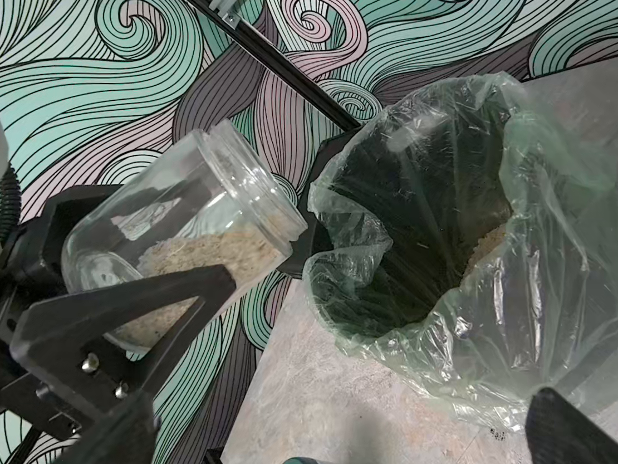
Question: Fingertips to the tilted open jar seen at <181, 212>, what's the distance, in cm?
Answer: 11.7

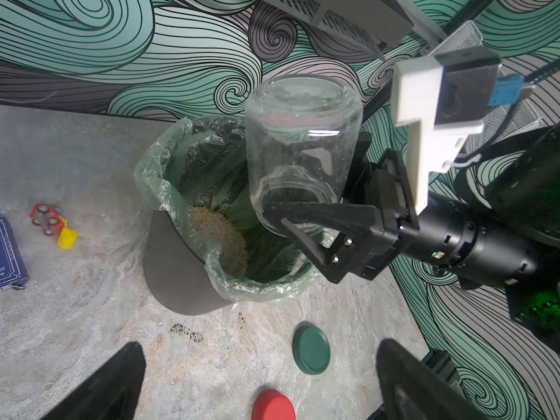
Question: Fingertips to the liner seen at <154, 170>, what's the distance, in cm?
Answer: 16.2

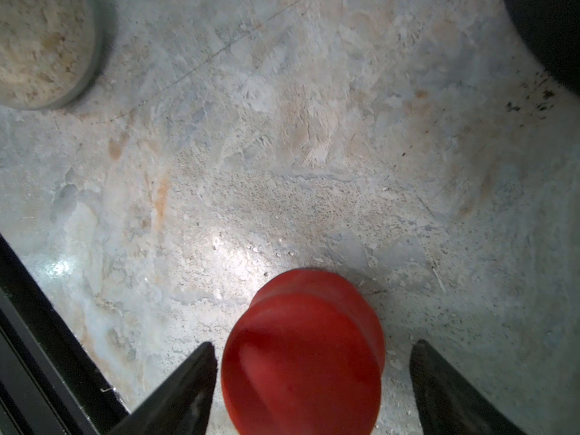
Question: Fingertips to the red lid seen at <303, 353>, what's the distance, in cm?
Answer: 1.4

